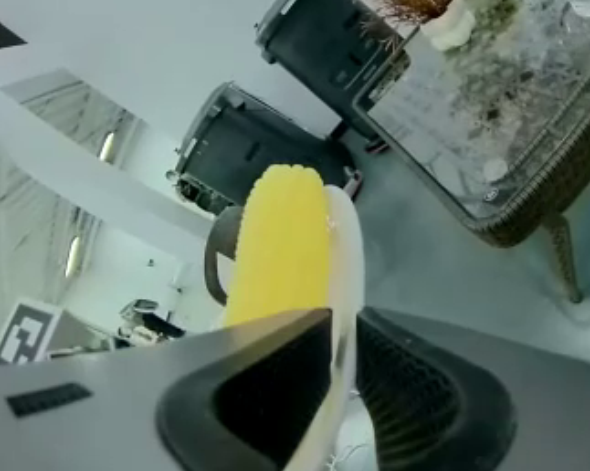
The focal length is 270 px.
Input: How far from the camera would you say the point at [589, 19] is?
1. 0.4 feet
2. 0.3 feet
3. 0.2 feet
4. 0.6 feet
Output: 4.
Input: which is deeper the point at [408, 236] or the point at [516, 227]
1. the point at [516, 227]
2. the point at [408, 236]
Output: 2.
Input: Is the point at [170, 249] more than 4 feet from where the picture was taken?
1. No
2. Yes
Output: 2.
